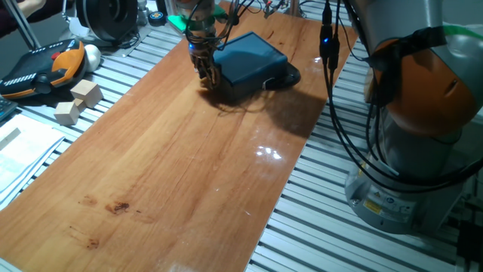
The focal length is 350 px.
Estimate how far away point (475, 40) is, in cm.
55.5
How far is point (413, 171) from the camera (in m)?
0.66
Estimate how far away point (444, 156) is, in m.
0.65
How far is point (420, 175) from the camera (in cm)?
65.6
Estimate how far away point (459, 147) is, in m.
0.66
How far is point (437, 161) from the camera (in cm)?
64.9
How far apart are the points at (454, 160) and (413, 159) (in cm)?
8.0
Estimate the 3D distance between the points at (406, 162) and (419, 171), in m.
0.03
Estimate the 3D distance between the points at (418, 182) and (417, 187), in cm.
1.4
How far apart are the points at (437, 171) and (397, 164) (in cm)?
7.2
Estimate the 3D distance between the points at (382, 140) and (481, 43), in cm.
23.5
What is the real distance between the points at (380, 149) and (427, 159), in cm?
8.4
